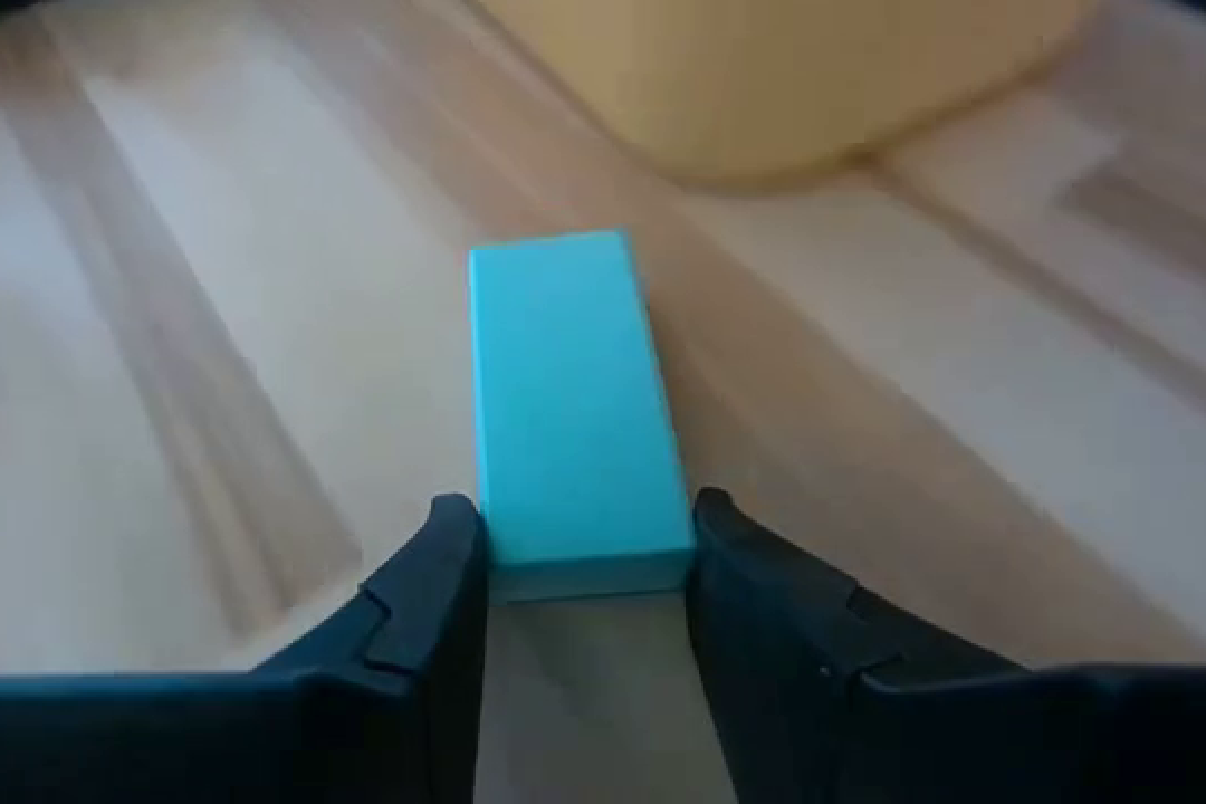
Give your best guess for how wide the teal bar is. I need it in centimeters.
3.0 cm

